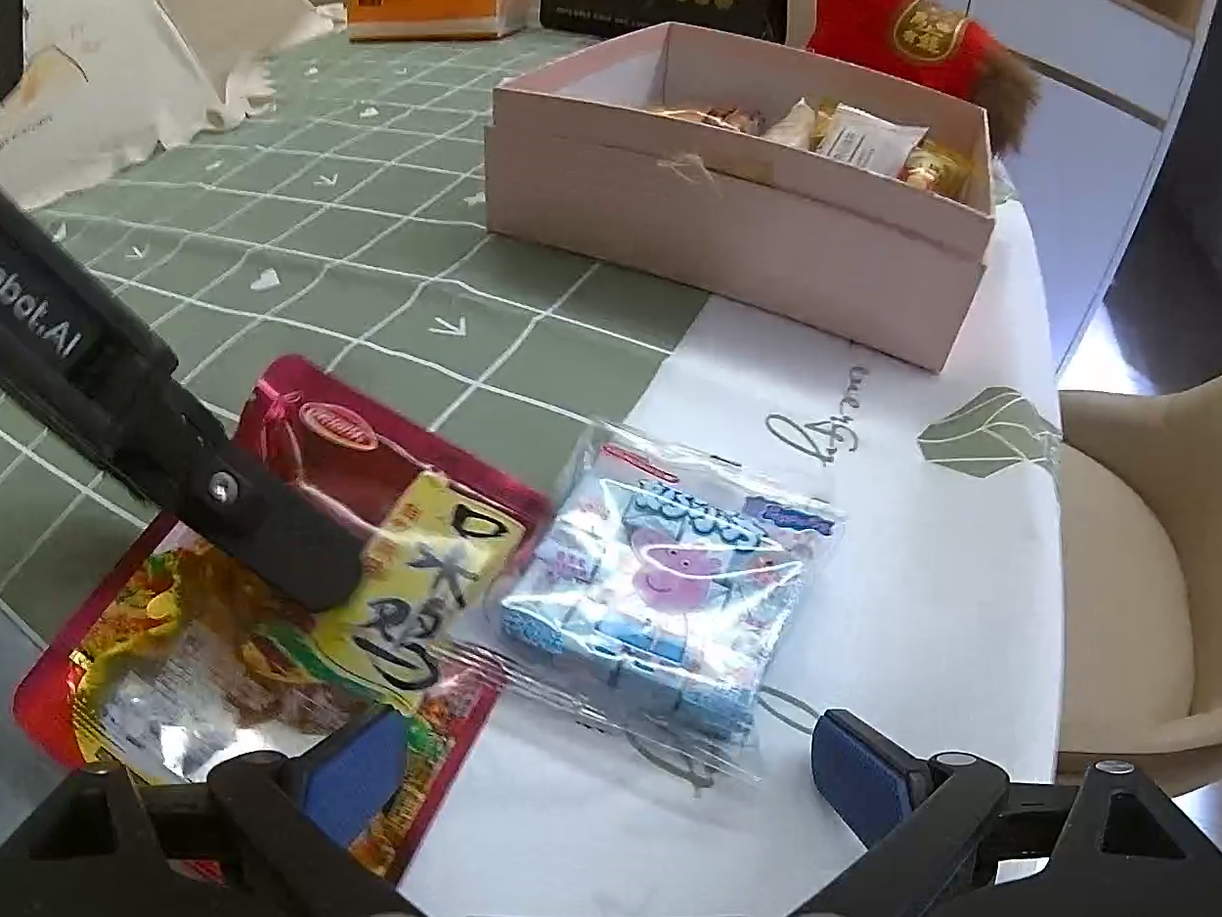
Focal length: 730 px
The width of the blue Peppa Pig candy pack is 6cm.
